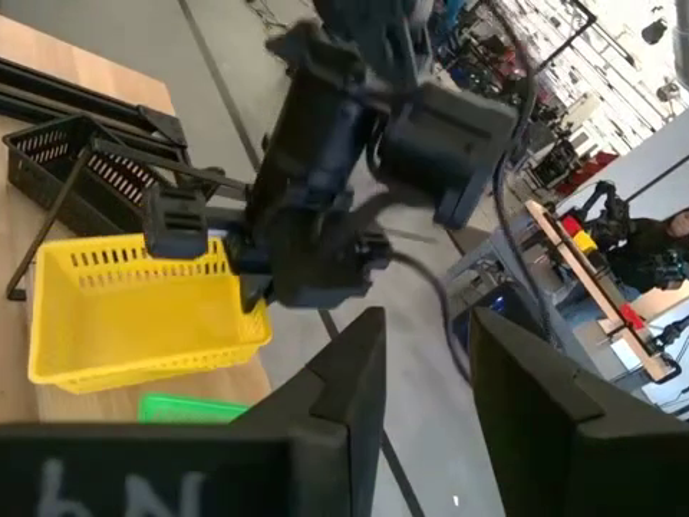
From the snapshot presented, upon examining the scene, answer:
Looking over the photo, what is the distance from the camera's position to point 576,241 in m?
2.510

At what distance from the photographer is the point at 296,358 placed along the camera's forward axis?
5.787ft

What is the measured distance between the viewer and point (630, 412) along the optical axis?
2.30 inches

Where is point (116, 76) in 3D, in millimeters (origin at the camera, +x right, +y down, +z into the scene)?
(-342, -274, 713)

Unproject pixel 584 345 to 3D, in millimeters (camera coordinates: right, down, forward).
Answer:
(1415, 511, 2616)

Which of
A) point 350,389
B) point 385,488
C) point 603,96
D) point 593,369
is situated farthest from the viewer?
point 603,96

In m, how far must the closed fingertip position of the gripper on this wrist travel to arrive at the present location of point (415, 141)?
0.186

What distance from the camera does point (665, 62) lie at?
11.896 ft

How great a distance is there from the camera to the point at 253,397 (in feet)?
1.567

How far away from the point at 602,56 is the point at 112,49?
3.789 meters

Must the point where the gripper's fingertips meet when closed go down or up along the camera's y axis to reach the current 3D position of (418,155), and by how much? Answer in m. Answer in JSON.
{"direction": "up", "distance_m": 0.080}

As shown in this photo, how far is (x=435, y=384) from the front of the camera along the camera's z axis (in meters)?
2.240

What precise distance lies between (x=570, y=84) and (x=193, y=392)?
4.511m

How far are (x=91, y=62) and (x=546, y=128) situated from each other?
4.263m

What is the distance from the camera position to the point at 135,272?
1.360 feet

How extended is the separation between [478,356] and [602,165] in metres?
4.620

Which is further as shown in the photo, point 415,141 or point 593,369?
point 593,369

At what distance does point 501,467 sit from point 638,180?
169.76 inches

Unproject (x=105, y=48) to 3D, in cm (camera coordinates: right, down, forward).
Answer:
(-109.2, -96.5, 216.8)

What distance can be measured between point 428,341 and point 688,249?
5.088ft

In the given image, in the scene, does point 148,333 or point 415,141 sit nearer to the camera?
point 415,141

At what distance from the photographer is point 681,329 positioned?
251.4 cm

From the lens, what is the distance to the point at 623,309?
2.321m

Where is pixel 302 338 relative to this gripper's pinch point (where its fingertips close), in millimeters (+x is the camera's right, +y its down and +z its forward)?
(-184, 300, 1754)

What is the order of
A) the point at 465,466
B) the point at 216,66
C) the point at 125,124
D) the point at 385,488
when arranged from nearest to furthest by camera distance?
the point at 125,124, the point at 385,488, the point at 465,466, the point at 216,66

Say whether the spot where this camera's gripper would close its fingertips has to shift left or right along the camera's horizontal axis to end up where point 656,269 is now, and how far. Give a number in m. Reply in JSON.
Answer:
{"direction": "right", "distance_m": 1.739}

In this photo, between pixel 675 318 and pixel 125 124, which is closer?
pixel 125 124
